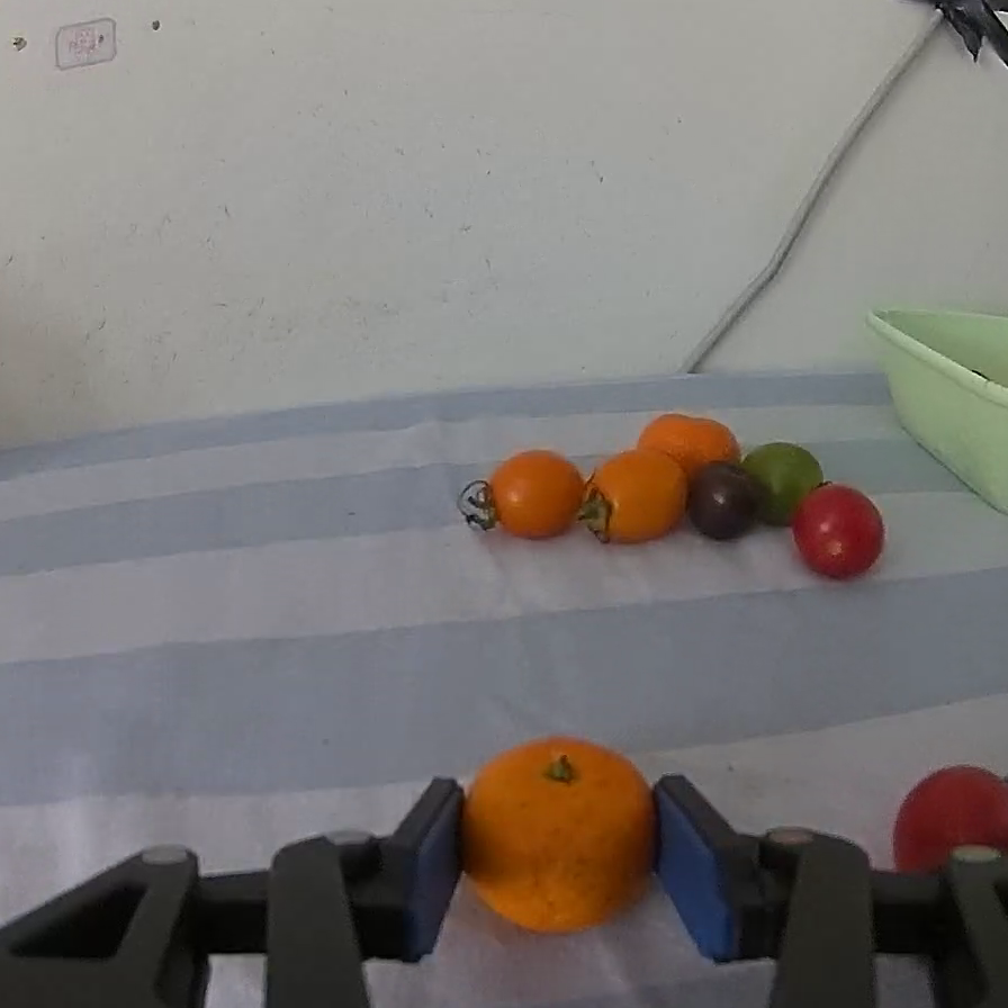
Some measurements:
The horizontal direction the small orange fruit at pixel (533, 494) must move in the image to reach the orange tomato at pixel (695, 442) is right.
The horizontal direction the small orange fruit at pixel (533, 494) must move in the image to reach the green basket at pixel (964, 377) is right.
